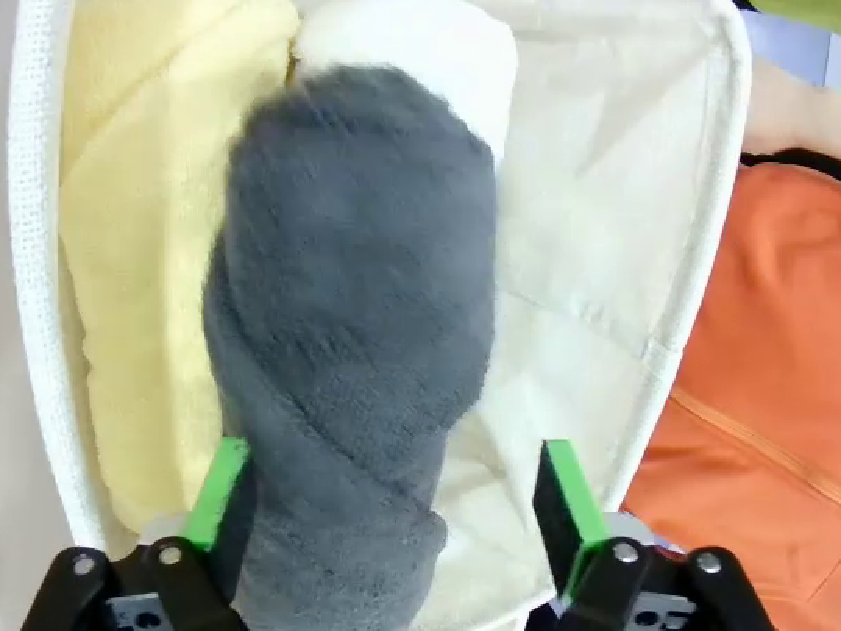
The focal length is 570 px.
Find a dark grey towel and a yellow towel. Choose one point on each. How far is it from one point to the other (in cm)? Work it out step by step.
Dark grey towel: pixel (350, 295), depth ≈ 13.2 cm
Yellow towel: pixel (170, 63), depth ≈ 13.9 cm
Difference in the image plane ≈ 8.6 cm
Depth difference = 13.9 - 13.2 = 0.7 cm
Distance = √(difference in the image plane² + depth difference²) = √(8.6² + 0.7²) = 8.6 cm
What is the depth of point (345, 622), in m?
0.16
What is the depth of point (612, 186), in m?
0.23
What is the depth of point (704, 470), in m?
0.42
